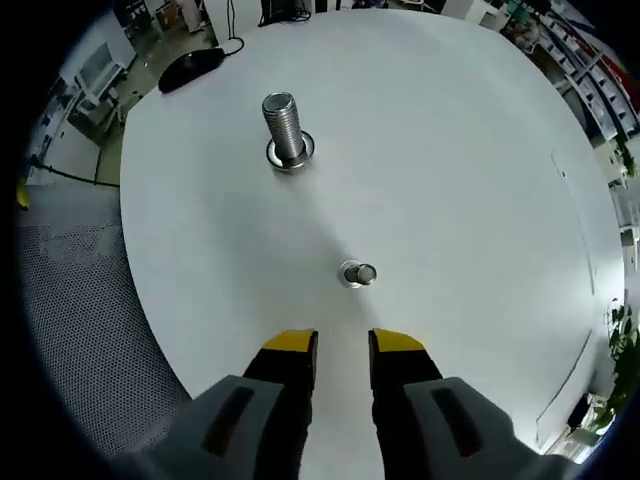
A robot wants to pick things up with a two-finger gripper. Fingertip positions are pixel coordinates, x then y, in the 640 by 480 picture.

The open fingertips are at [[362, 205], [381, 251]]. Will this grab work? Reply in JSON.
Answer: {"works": false, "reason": "misses"}

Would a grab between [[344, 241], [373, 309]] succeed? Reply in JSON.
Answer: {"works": true}

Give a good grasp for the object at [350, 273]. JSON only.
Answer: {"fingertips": [[350, 252], [372, 297]]}

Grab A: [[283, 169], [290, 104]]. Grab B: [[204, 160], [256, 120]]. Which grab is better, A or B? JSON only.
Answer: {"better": "A", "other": "misses"}

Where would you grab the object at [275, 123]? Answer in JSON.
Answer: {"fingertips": [[255, 141], [316, 124]]}

